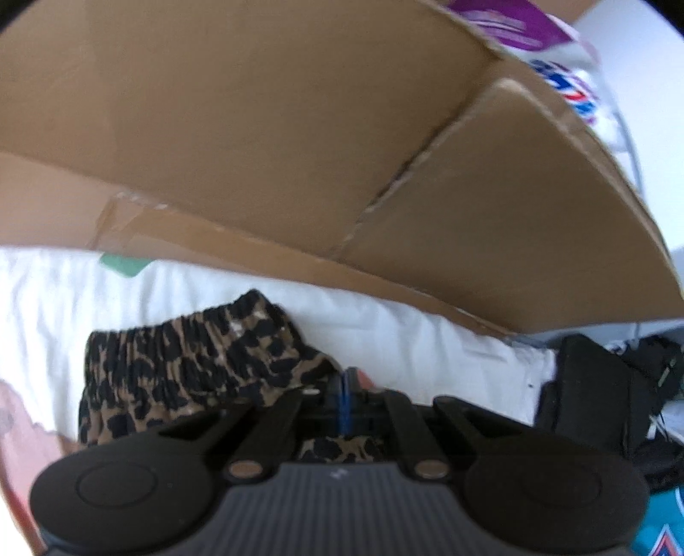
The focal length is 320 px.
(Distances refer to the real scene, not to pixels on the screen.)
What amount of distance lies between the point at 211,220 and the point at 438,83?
0.205 m

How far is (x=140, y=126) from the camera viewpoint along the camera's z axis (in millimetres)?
176

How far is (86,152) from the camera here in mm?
202

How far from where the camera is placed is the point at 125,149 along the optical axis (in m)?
0.198

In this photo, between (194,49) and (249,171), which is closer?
(194,49)

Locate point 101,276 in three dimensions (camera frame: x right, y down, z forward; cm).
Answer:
(-17.1, -1.8, 18.5)

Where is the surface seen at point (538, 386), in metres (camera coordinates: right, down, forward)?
(0.218, 0.093, 0.293)

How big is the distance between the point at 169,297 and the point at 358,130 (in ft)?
0.537

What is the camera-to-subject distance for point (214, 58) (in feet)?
0.417

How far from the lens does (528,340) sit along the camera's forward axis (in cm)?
30.4

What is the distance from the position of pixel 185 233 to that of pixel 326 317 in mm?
136

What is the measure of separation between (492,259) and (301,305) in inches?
5.60

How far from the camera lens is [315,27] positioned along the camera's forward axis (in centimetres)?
10.8

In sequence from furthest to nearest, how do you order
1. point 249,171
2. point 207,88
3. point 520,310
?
point 520,310 > point 249,171 > point 207,88

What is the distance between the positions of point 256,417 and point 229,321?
11.8cm

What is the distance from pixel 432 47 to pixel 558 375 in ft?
1.161

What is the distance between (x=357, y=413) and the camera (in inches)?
3.90

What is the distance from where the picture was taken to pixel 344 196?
0.700 feet

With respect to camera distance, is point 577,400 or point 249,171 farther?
point 577,400

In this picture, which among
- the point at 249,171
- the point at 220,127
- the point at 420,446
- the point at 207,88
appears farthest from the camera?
the point at 249,171

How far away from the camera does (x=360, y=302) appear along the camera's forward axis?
0.252 meters

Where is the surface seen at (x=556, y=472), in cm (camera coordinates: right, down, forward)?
(4.7, 3.7, 5.0)

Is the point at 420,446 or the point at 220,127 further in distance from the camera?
the point at 220,127
